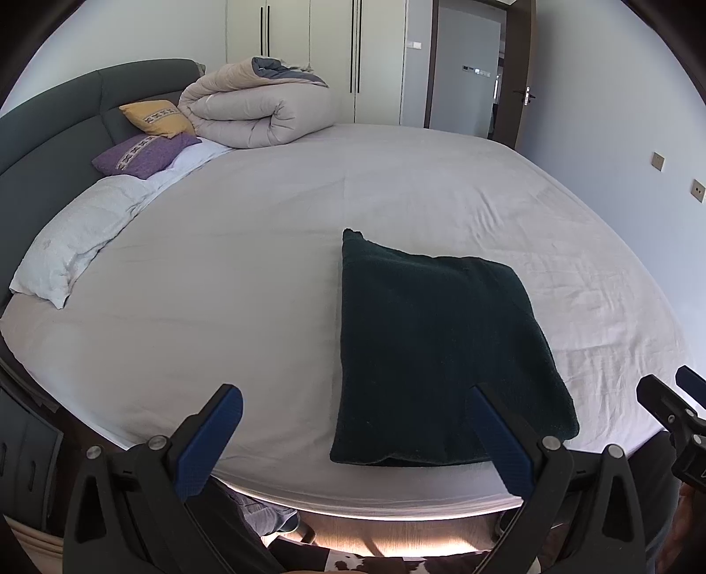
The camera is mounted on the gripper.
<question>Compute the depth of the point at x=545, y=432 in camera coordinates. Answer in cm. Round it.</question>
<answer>I'd estimate 17 centimetres.</answer>
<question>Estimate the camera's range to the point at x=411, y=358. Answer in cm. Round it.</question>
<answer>Roughly 22 centimetres from the viewpoint.</answer>
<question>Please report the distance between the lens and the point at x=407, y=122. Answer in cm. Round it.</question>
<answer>That's 191 centimetres.</answer>
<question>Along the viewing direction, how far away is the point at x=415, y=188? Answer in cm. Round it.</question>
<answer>Roughly 57 centimetres from the viewpoint.</answer>
